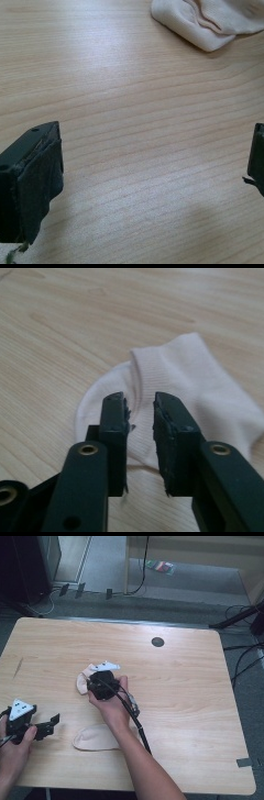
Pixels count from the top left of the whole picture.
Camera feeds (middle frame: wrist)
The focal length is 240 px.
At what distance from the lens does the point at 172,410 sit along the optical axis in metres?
0.088

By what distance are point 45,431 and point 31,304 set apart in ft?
0.486

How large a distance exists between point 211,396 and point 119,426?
7.2 centimetres

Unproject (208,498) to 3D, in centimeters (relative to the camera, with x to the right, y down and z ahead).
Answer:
(2.2, 2.8, 6.9)

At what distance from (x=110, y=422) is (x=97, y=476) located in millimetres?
23

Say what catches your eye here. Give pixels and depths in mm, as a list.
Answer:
- pale cream ankle sock [195, 395]: 135 mm

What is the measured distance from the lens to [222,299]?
211mm

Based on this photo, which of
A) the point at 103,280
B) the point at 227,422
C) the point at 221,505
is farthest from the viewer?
the point at 103,280

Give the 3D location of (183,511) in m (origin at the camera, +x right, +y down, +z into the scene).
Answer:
(0.026, 0.058, 0.125)

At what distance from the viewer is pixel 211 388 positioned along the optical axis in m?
0.136

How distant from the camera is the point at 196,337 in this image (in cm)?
16.4

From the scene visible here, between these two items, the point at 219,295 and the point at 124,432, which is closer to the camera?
the point at 124,432

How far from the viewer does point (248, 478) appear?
6.0cm

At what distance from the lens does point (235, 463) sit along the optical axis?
6.6cm

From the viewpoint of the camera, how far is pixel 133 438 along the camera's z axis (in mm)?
128

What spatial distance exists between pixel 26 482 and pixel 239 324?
0.192 m

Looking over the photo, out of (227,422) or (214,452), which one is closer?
(214,452)

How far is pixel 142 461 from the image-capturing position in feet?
0.418
